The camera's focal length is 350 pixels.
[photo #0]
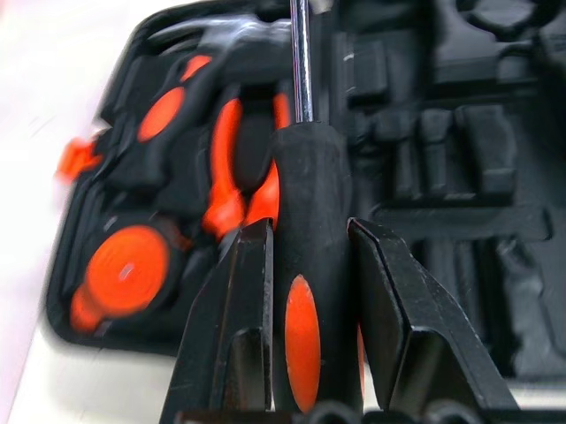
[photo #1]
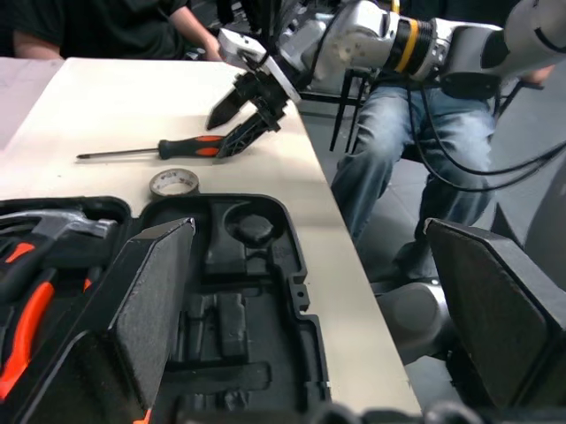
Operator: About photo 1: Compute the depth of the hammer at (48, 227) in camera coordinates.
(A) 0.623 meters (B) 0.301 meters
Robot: B
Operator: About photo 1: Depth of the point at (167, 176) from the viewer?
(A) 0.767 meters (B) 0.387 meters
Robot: B
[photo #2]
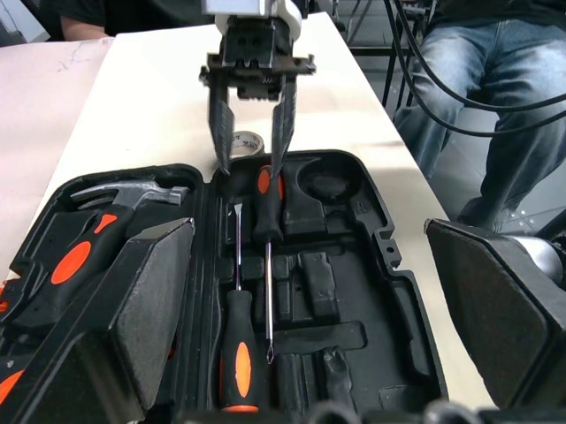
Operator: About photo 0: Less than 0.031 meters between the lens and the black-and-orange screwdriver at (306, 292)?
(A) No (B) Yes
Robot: A
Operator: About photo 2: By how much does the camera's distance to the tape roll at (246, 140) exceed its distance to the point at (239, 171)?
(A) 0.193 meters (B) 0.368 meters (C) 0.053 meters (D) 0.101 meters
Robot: C
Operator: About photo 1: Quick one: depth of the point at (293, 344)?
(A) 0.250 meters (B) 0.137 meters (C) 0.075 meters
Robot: A
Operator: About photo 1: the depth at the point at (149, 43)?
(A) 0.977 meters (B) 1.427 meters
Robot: A
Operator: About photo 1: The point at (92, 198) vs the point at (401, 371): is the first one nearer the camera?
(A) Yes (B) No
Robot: B
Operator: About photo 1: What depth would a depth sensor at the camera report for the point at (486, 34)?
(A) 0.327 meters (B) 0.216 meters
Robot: A
